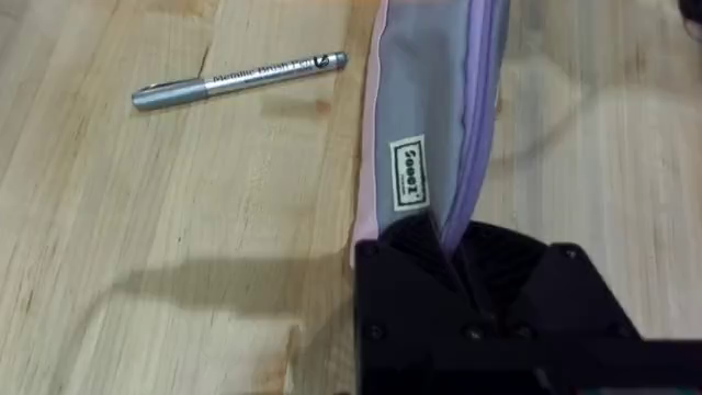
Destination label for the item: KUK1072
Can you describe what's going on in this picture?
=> A black gripper reaches in from the bottom right, with its jaws at the end of a fabric case in grey, pink and purple. A capped marker lies nearby on a pale wooden surface, and soft shadows fall across the wood.
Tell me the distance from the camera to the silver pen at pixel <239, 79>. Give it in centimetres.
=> 27 centimetres
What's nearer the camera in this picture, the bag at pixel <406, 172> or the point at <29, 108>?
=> The bag at pixel <406, 172>
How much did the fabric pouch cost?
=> I can't tell its price from the photo.
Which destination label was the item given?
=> KUK1072
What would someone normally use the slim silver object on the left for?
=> Writing or drawing
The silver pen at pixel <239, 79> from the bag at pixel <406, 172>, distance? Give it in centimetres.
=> 14 centimetres
